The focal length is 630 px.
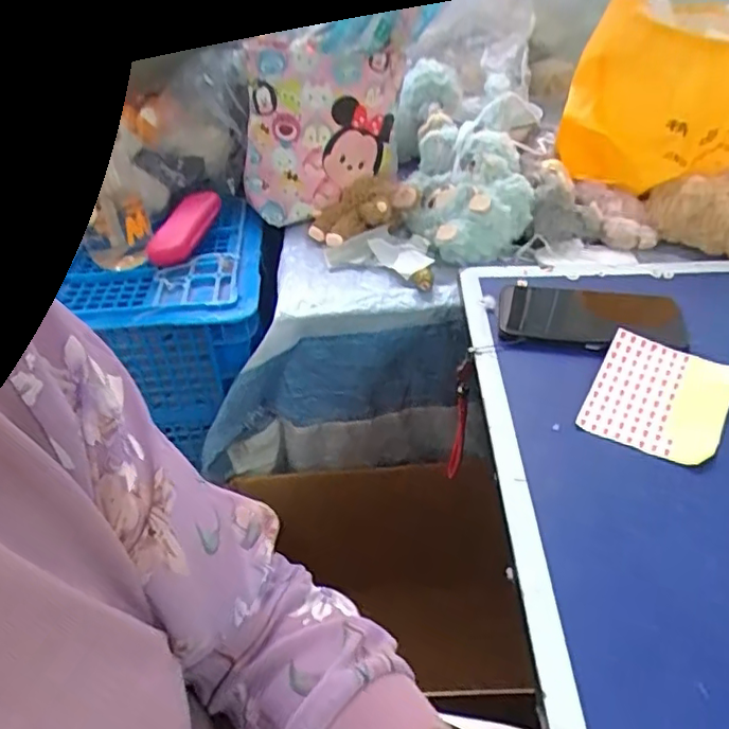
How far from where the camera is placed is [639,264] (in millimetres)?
672

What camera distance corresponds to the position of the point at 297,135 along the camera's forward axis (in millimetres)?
722

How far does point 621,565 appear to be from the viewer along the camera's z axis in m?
0.40

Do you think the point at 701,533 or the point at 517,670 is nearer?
the point at 701,533

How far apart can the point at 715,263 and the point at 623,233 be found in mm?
102

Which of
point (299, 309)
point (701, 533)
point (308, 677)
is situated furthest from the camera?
point (299, 309)

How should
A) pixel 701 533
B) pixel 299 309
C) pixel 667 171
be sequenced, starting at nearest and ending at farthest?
pixel 701 533 → pixel 299 309 → pixel 667 171

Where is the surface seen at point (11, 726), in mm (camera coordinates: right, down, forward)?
(-116, 118, 207)

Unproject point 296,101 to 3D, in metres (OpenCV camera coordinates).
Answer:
(-0.076, -0.291, 0.700)

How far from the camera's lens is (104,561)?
0.26 m

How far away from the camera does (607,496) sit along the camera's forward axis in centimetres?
44.1

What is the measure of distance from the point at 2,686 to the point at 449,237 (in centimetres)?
58.5

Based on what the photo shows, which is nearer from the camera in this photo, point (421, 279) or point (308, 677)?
point (308, 677)

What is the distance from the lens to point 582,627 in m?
0.38

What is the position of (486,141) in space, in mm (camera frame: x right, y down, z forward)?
(143, -261, 742)

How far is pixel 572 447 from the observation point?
0.48 m

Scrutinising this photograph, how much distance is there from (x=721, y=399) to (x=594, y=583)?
26.8cm

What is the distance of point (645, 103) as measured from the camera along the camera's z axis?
667 mm

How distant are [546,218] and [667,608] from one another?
0.46 meters

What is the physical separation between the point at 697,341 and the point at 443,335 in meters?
0.24

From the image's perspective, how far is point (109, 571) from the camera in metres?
0.26

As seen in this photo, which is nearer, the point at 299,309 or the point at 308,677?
the point at 308,677

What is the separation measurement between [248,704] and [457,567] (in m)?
0.47
